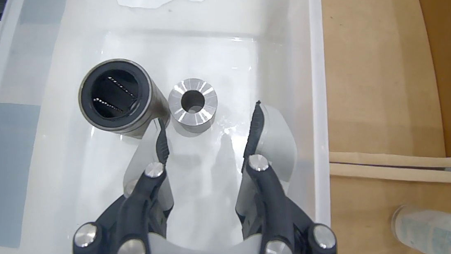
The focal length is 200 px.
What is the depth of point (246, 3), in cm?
17.2
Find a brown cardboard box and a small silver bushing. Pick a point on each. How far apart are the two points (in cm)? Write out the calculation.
Brown cardboard box: pixel (402, 1), depth ≈ 22.7 cm
Small silver bushing: pixel (192, 101), depth ≈ 16.0 cm
Gap in the image plane ≈ 29.1 cm
Depth gap = 22.7 - 16.0 = 6.7 cm
Straight-line distance = √(gap in the image plane² + depth gap²) = √(29.1² + 6.7²) = 29.9 cm
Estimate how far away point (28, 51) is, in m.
0.124
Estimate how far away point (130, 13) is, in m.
0.190
